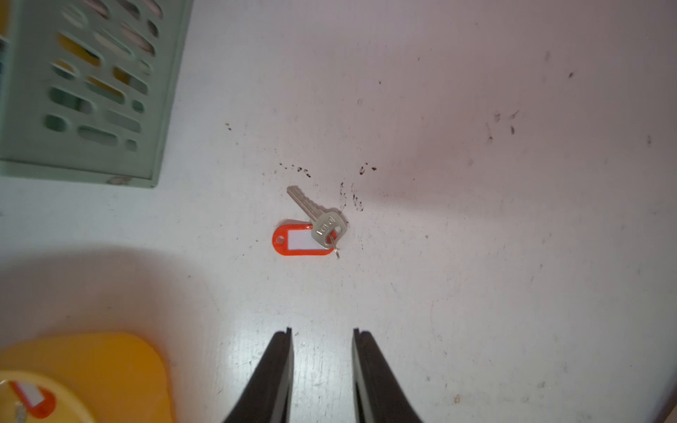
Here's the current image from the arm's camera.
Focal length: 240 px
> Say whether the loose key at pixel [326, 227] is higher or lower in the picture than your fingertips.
higher
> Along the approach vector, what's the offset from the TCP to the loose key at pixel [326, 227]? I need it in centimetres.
~9.5 centimetres
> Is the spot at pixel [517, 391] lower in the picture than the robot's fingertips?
yes
